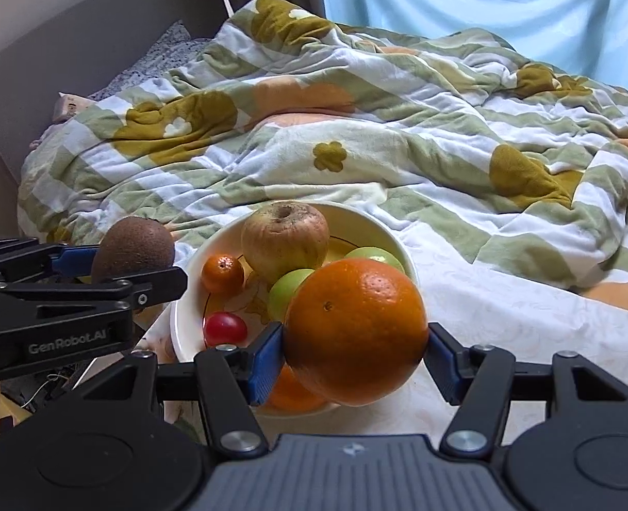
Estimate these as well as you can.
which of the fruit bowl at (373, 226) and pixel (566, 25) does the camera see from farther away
Pixel (566, 25).

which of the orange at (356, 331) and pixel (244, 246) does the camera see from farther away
Pixel (244, 246).

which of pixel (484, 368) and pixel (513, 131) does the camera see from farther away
Pixel (513, 131).

